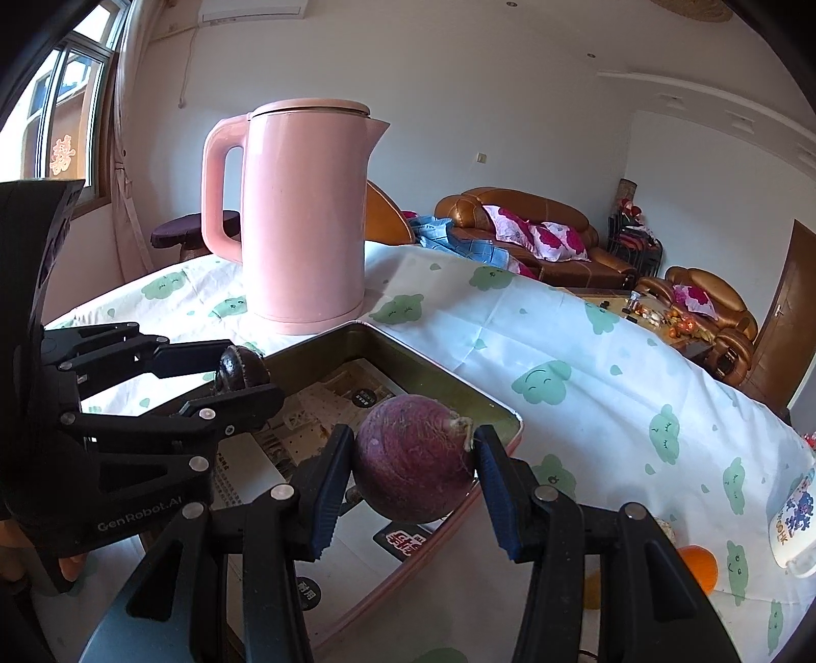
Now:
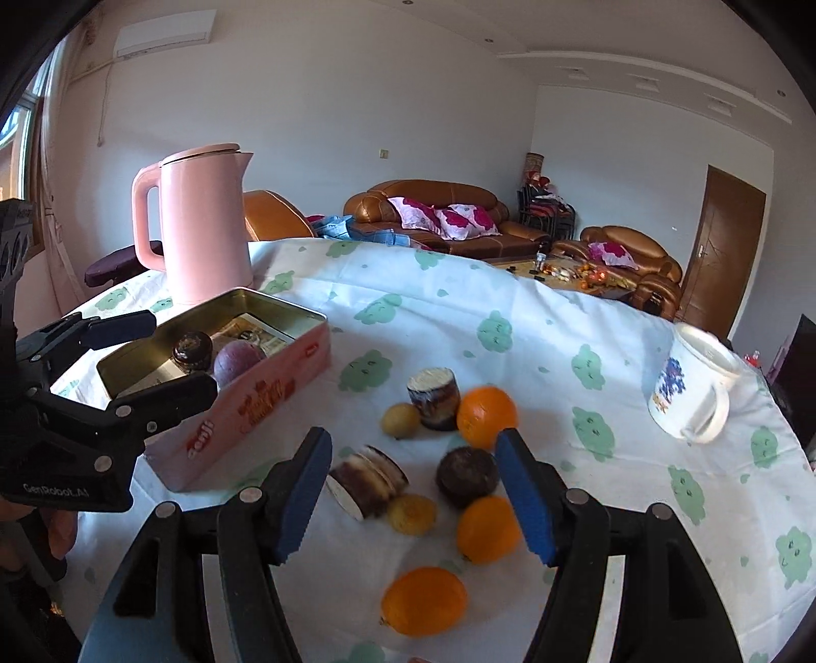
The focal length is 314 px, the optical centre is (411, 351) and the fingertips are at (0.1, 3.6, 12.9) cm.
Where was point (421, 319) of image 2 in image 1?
[594, 404]
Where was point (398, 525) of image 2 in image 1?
out of view
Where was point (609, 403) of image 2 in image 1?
[747, 531]
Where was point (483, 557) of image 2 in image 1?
out of view
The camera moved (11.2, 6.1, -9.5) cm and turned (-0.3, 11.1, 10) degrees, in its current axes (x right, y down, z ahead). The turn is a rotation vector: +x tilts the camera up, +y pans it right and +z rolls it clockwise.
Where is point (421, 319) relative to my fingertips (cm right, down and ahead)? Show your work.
Same point in image 1: (594, 404)
Lens distortion: too large to triangulate
Depth by eye ≈ 37.4 cm
Right of the camera = (x - centre x) · depth / focal length = (421 - 411) · 37.4 / 314 = 1.2 cm
Down from the camera = (y - centre y) · depth / focal length = (319 - 351) · 37.4 / 314 = -3.8 cm
Offset = (right, down, depth) - fingertips = (1.2, -3.8, 37.4) - (0.1, 3.6, 12.9) = (1.1, -7.4, 24.5) cm
Would closing now pinch that exact spot? no
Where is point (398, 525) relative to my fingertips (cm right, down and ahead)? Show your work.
Same point in image 1: out of view, so can't triangulate
Depth by eye ≈ 15.4 cm
Right of the camera ≈ -0.8 cm
Down from the camera ≈ 9.6 cm
Offset = (right, down, depth) - fingertips = (-0.8, 9.6, 15.4) - (0.1, 3.6, 12.9) = (-0.9, 6.0, 2.5) cm
Would closing now pinch that exact spot? no
